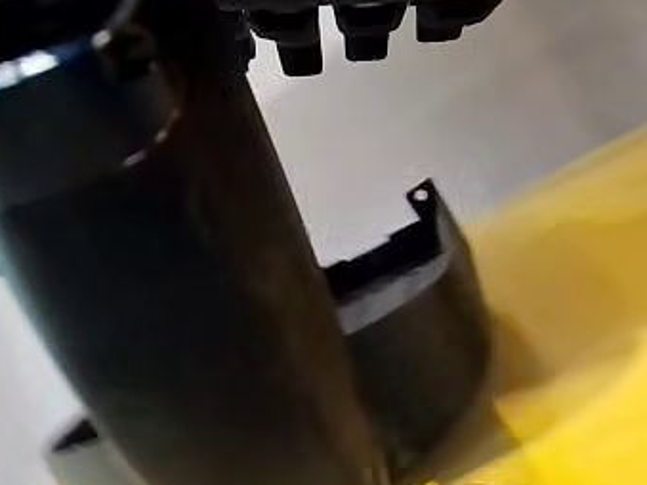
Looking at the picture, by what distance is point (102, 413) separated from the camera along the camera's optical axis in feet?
0.213

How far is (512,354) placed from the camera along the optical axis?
185 millimetres

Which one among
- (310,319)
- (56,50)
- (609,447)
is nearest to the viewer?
(56,50)

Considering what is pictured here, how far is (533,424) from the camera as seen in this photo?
153mm

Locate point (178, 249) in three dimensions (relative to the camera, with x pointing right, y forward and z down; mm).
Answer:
(-14, 56, 0)

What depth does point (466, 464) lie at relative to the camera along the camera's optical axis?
0.144 metres

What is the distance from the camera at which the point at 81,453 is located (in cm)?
18.1

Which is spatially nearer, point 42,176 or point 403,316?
point 42,176

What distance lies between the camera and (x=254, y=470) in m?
0.071

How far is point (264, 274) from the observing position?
0.061 meters

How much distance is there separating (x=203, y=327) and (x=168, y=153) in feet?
0.062

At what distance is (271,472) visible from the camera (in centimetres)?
7.2

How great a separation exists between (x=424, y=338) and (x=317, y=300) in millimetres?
96

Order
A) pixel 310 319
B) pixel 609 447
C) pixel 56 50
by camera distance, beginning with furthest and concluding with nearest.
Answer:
pixel 609 447
pixel 310 319
pixel 56 50

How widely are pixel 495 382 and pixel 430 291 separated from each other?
1.37 inches

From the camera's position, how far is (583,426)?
15.3 cm

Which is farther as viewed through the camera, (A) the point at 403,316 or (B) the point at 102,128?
(A) the point at 403,316

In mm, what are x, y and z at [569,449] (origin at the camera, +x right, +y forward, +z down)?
(61, 148, 51)

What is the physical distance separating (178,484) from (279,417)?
0.015 metres

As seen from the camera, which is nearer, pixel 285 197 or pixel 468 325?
pixel 285 197

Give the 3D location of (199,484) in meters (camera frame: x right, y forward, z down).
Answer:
(-0.015, 0.071, 0.029)
